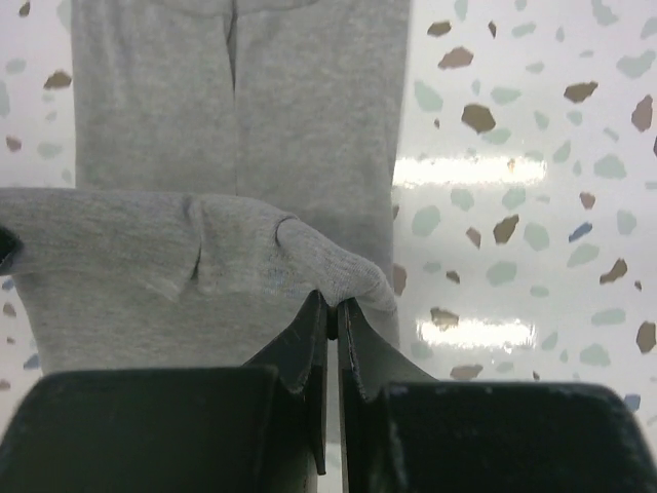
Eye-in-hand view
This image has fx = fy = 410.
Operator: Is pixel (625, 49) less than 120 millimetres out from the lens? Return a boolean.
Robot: false
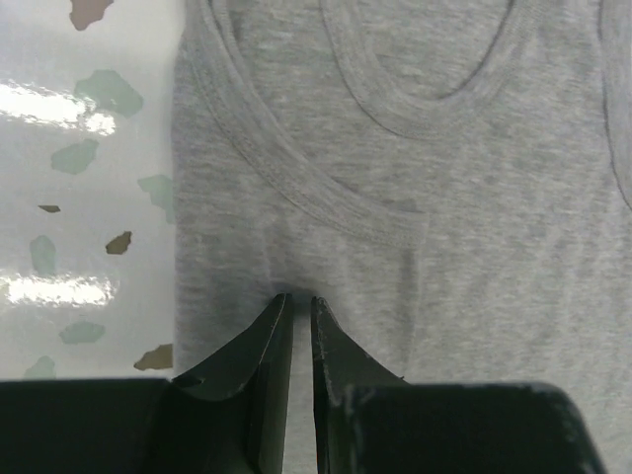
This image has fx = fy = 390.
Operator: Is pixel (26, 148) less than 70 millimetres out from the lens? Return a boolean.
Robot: false
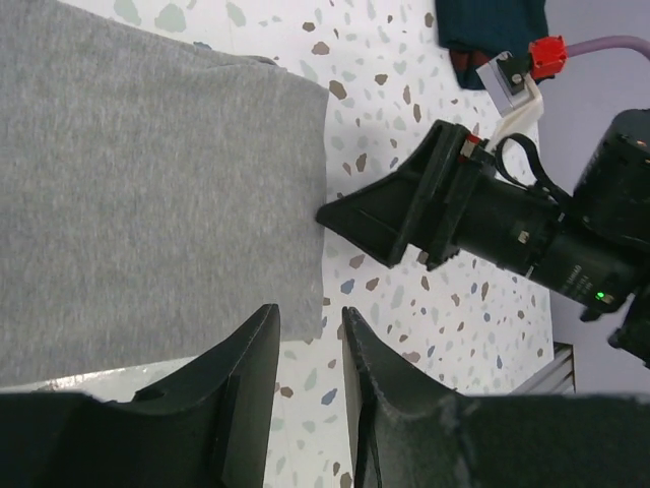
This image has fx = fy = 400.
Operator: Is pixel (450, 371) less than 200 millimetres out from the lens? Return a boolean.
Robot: false
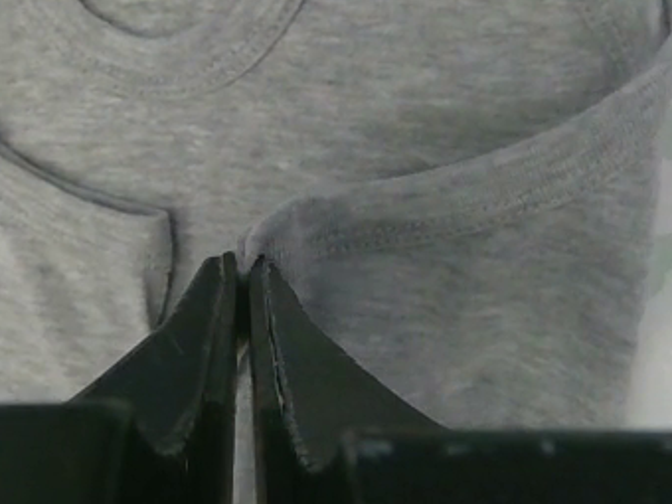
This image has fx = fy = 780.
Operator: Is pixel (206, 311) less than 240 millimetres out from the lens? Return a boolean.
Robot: true
